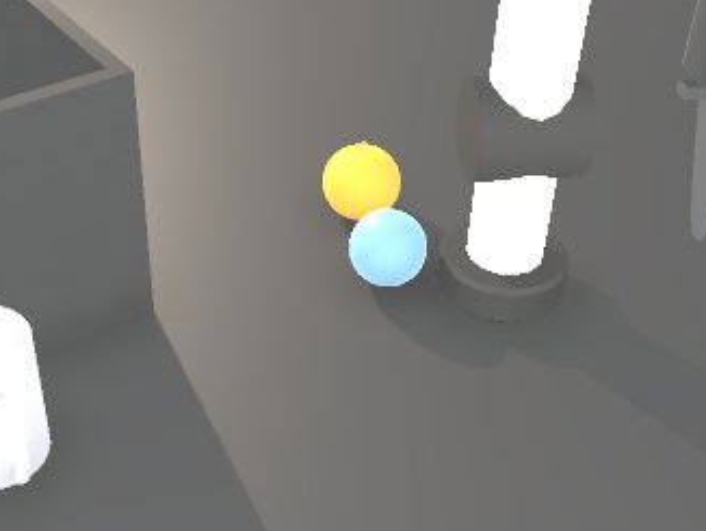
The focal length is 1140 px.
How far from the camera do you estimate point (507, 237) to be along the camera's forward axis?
909 mm

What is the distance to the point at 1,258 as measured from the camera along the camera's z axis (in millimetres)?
807

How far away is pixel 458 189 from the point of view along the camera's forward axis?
1087mm

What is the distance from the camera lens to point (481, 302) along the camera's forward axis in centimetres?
92.6

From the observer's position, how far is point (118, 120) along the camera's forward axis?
2.650 feet

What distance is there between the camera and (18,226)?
2.631ft

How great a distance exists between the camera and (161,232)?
101.4 cm
